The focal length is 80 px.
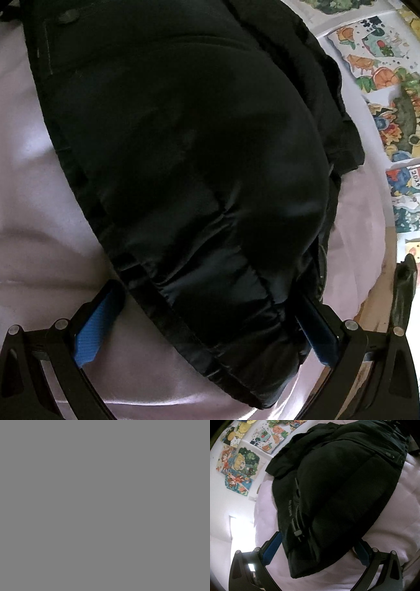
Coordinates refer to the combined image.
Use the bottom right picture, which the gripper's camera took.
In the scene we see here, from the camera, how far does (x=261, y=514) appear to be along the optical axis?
0.887ft

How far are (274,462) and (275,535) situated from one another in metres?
0.450

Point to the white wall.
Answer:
(225,501)

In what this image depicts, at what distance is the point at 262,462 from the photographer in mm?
540

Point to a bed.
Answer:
(394, 512)

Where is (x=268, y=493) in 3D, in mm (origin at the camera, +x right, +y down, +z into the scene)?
(-205, -69, 311)

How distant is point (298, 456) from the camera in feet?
0.946

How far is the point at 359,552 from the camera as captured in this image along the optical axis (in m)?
0.071

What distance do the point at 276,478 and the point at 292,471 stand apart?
0.320 ft

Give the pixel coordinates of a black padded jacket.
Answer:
(341, 498)

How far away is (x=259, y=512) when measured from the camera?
28.2 cm

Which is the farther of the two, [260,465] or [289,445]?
[260,465]

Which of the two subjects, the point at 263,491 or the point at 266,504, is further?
the point at 263,491

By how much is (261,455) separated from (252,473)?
7.44 inches

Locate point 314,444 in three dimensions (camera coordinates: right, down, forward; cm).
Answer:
(-0.4, -27.7, 26.8)

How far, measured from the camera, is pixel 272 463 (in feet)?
1.217

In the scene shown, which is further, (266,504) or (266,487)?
(266,487)

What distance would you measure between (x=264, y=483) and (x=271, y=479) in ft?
0.190

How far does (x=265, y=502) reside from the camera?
285 millimetres

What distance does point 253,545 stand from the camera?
1001mm
